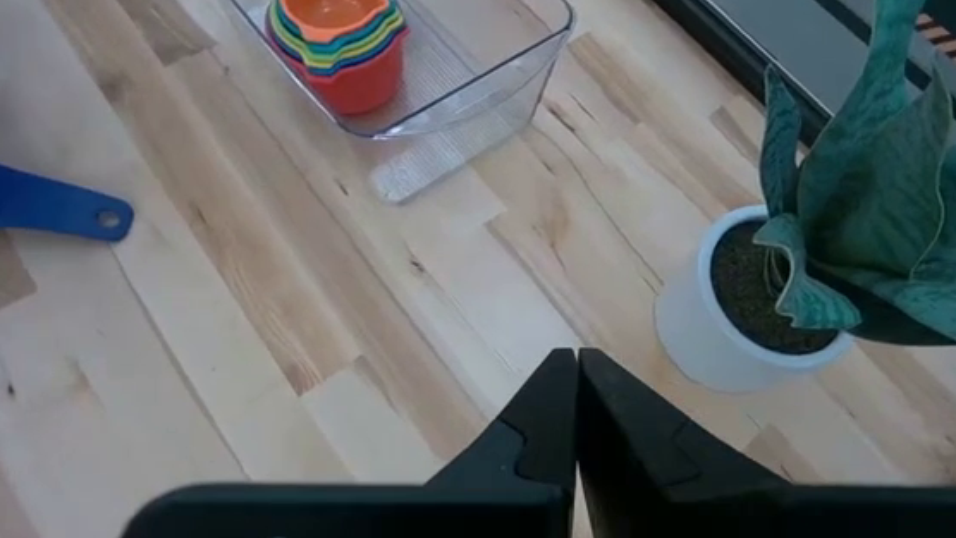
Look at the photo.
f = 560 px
Question: What's the approach distance from the fingertips to the white pot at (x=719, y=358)?
Answer: 7.1 inches

Question: how far ahead along the gripper direction is the green plant
Answer: 3.5 inches

Question: how much to move the arm left or right and up or down so it lines up with the green plant
Answer: 4.9 inches to the right and 0.2 inches up

Question: Is the white pot on the gripper's right or left side?
Answer: right

